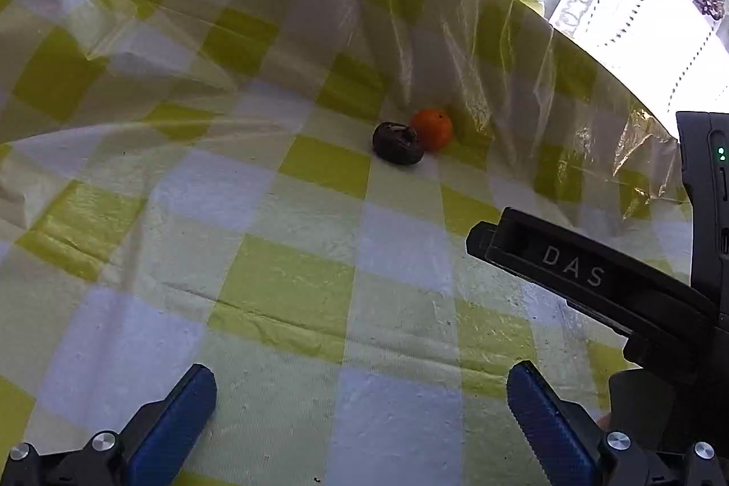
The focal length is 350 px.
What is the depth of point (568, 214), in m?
0.320
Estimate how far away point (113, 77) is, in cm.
17.3
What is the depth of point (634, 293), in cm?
8.4
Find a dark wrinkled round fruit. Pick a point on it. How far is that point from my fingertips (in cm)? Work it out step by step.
Where the fingertips would meet: pixel (362, 360), depth ≈ 13.1 cm
Dark wrinkled round fruit: pixel (396, 144), depth ≈ 25.1 cm
Ahead = object depth - fingertip depth = 25.1 - 13.1 = 12.0 cm
Right of the fingertips ≈ 2.6 cm
Down from the fingertips ≈ -12.9 cm
Straight-line distance = sqrt(ahead^2 + right^2 + down^2) = sqrt(12.0^2 + 2.6^2 + (-12.9)^2) = 17.8 cm
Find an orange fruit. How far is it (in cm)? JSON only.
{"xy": [431, 123], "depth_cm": 28.0}
